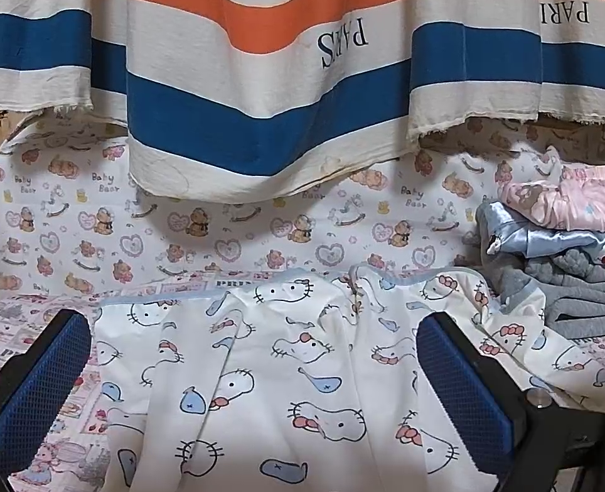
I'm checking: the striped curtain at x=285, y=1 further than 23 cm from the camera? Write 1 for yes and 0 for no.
1

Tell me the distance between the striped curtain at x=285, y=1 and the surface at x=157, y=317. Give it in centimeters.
35.8

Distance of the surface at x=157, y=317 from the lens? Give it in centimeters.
33.8

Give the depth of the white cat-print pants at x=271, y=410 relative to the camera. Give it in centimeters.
22.8

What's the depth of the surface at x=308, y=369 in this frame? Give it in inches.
10.8

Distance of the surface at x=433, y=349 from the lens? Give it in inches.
4.2

